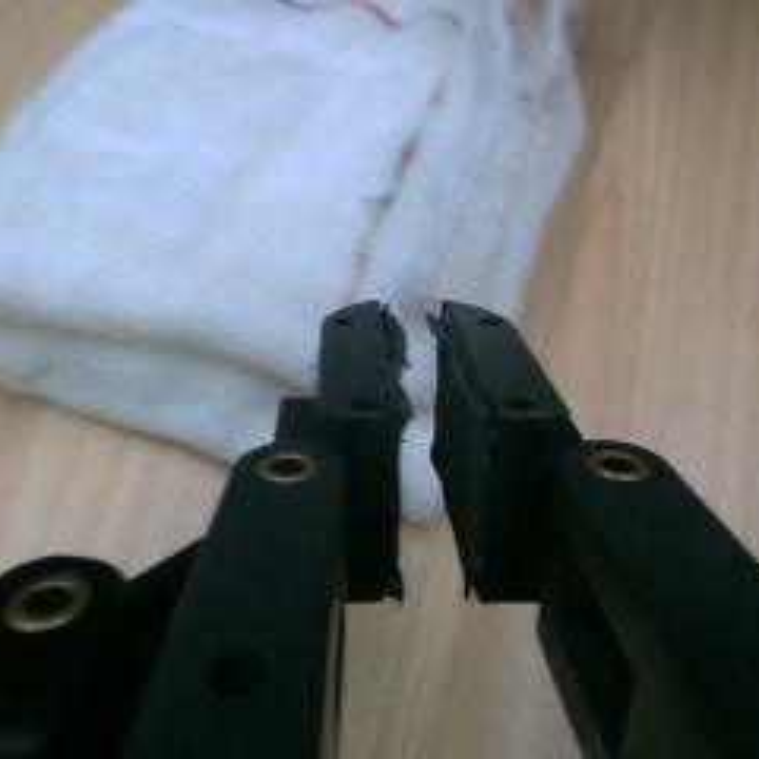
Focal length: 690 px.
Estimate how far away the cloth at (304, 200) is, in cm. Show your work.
Real size ≈ 12.8 cm
Opposite edges: (19, 107), (526, 274)
Size in the image = sqrt((526 - 19)^2 + (274 - 107)^2) = 534 px
Distance from the camera = focal length * real size / size in the image = 690 * 12.8 / 534 = 16.5 cm
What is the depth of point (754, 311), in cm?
15.9
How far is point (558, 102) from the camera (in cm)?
18.4
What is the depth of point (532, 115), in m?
0.176
